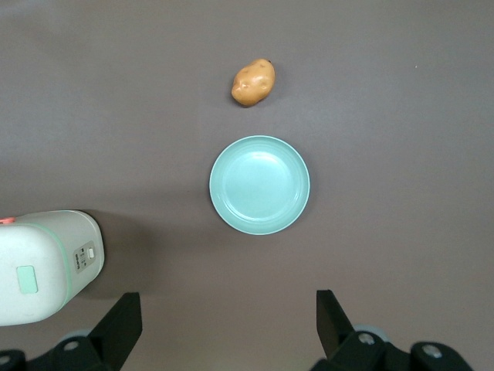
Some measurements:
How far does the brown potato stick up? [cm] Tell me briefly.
As it sits, the brown potato is 5.3cm tall.

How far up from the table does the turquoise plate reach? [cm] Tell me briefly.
The turquoise plate stands 1.8cm high.

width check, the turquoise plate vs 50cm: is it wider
No.

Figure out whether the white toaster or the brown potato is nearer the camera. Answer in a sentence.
In the comparison between the brown potato and the white toaster, the closer to the camera is the white toaster.

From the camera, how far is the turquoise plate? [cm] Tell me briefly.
The turquoise plate sits 60.3cm from the camera.

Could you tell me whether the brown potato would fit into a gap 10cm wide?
Yes.

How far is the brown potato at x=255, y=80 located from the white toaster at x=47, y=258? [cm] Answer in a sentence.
distance from the brown potato at x=255, y=80 to the white toaster at x=47, y=258 is roughly 44.9cm

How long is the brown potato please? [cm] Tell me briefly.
In real life, the brown potato is about 9.1cm long.

